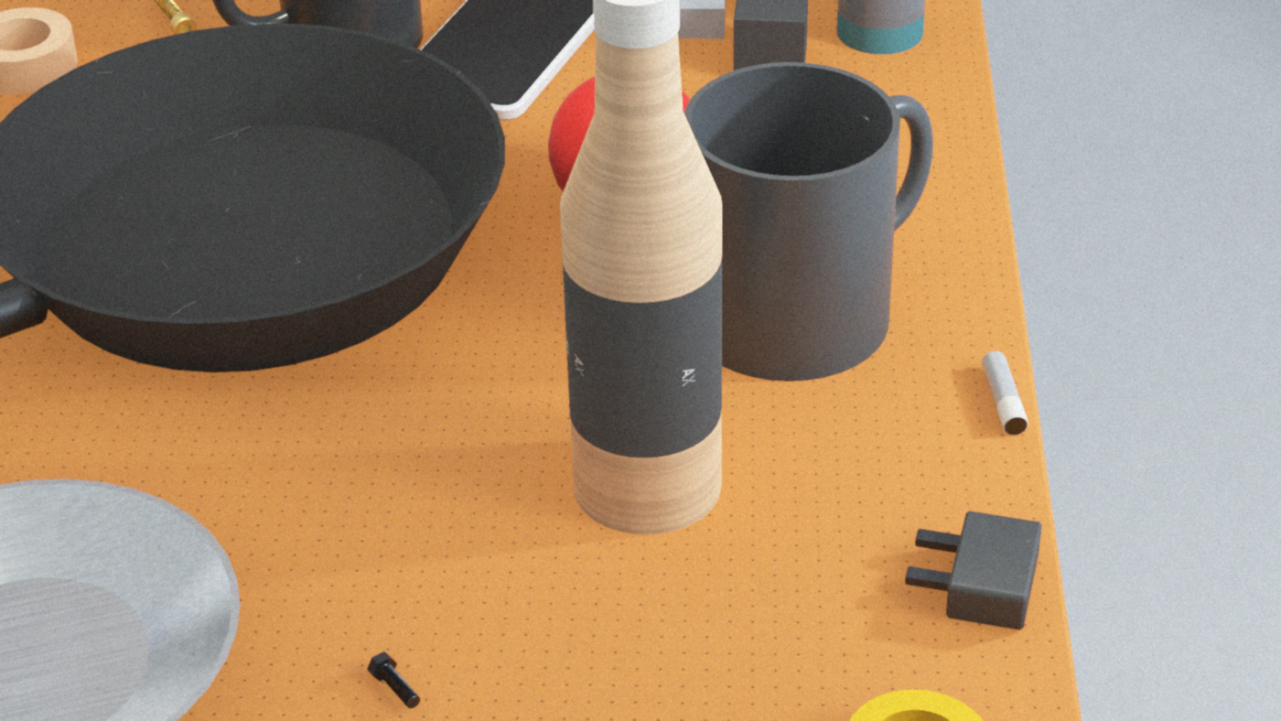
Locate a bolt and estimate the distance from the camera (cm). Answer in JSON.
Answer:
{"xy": [391, 676], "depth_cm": 91.6}

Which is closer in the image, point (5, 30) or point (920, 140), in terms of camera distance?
point (920, 140)

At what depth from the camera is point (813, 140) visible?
108.3 centimetres

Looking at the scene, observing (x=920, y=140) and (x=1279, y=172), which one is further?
(x=1279, y=172)

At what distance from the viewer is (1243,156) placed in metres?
2.520

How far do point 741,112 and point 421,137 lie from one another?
187mm

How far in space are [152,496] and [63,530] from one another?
0.037 meters

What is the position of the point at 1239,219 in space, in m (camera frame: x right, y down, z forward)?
(0.585, -0.138, 2.434)

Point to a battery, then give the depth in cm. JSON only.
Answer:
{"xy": [1004, 393], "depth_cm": 103.3}

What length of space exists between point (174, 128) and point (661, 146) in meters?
0.396

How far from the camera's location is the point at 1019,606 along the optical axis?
3.047 ft

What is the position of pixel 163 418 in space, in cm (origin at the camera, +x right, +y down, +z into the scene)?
(-20.1, 2.4, 104.7)

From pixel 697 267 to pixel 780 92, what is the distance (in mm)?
181

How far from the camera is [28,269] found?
110.3 cm

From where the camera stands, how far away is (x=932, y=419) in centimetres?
103.7

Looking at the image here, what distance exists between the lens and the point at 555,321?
3.589 feet

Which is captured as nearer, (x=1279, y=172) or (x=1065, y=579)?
(x=1065, y=579)

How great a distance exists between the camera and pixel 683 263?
0.907 m

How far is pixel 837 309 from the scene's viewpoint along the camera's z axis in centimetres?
104.0
